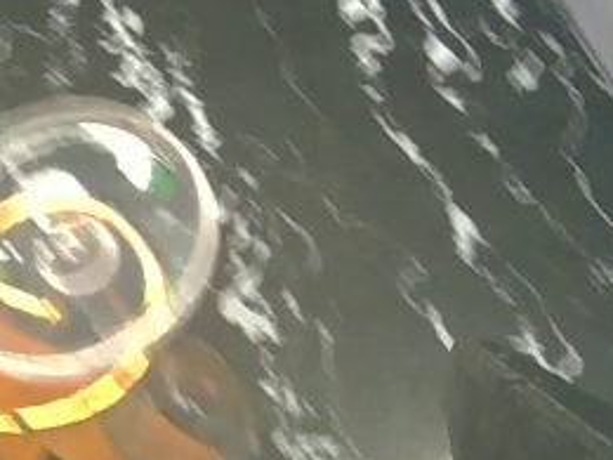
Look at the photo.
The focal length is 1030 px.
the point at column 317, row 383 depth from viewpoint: 0.555 m
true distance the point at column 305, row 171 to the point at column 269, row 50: 0.084 m
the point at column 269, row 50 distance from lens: 0.628 m
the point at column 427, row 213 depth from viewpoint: 0.583 m
